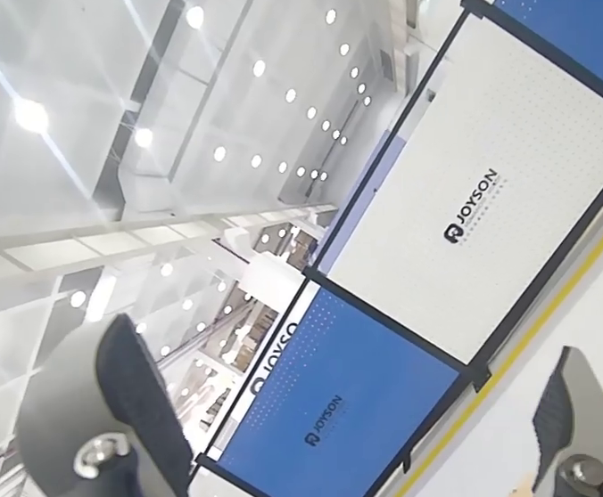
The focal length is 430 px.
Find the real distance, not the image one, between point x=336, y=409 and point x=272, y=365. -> 0.47m
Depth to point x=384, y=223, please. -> 2.31m
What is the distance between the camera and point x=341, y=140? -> 5.87m
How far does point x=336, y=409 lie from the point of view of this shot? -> 2.47m
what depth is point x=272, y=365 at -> 2.52m
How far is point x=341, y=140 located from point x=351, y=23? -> 1.34m
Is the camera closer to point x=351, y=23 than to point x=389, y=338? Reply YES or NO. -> NO
